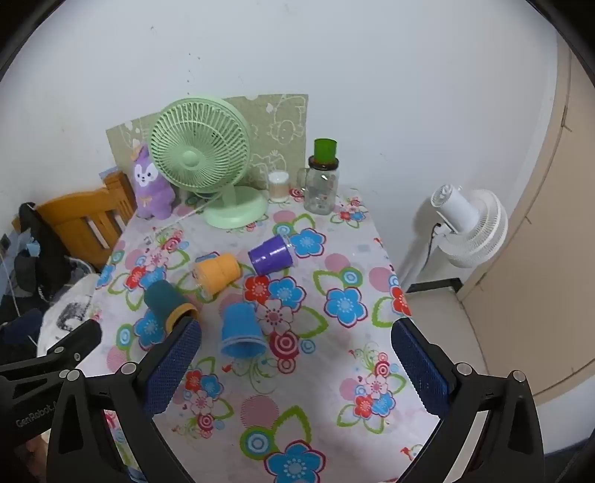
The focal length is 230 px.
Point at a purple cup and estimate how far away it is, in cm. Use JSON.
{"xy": [269, 257], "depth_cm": 41.5}
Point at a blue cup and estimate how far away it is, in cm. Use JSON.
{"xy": [246, 329], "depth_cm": 30.6}
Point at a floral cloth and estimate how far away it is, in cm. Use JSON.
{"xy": [329, 405], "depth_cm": 28.5}
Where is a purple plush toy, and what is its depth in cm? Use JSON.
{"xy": [153, 193], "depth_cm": 52.1}
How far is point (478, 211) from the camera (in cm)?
55.5
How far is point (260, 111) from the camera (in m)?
0.50
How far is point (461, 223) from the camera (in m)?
0.57
